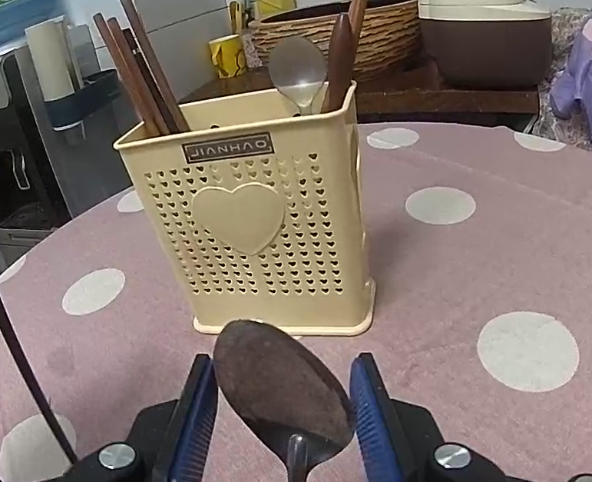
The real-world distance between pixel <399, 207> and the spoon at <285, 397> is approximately 36.0 cm.
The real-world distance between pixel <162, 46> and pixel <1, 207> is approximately 58.1 cm.
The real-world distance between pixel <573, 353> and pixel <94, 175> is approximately 107.0 cm.
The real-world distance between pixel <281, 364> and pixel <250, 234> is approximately 17.9 cm.
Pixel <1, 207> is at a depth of 105.1 cm.
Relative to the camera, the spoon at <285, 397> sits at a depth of 11.2 cm.
